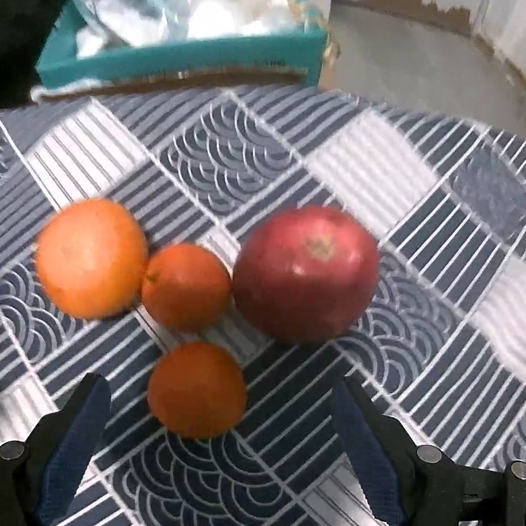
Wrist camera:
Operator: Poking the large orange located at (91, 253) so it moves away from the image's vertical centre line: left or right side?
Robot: Right.
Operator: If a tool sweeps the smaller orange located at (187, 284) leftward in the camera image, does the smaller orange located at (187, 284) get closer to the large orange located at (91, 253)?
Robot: Yes.
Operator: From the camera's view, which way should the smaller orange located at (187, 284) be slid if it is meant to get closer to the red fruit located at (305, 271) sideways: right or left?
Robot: Right.
